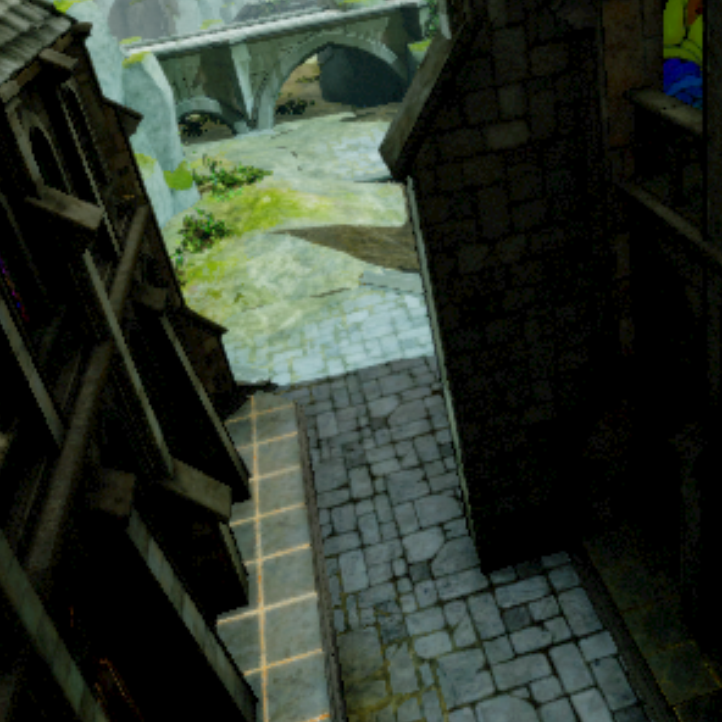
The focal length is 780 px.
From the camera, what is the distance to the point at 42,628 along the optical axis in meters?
7.39

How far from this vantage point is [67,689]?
764cm

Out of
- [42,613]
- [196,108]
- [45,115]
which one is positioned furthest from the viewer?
[196,108]

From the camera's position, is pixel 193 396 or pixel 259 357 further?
pixel 259 357

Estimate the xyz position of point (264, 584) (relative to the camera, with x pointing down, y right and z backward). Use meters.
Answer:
(3.77, -1.60, -14.59)

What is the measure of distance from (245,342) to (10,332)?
1358 cm

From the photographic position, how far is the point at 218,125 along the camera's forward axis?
41.5m

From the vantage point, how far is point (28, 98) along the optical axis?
37.0 feet

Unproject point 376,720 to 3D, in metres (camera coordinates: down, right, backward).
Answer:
(5.17, 0.32, -12.36)

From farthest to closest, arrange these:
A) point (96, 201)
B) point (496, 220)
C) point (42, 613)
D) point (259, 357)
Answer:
point (259, 357) → point (96, 201) → point (496, 220) → point (42, 613)

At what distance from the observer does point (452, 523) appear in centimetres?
1512

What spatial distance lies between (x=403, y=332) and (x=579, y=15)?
12615mm

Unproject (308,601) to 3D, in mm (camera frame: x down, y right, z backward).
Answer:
(3935, -802, -14062)

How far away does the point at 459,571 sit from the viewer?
46.6 feet

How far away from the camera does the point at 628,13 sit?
29.4ft

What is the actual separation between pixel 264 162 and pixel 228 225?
7724mm

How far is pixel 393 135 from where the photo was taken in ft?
33.5

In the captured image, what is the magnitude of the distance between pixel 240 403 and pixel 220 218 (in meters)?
10.7

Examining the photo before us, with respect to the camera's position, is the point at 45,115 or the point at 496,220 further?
the point at 45,115

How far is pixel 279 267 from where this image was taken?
2476 centimetres

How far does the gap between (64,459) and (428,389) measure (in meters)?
10.7

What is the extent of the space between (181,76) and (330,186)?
1219cm
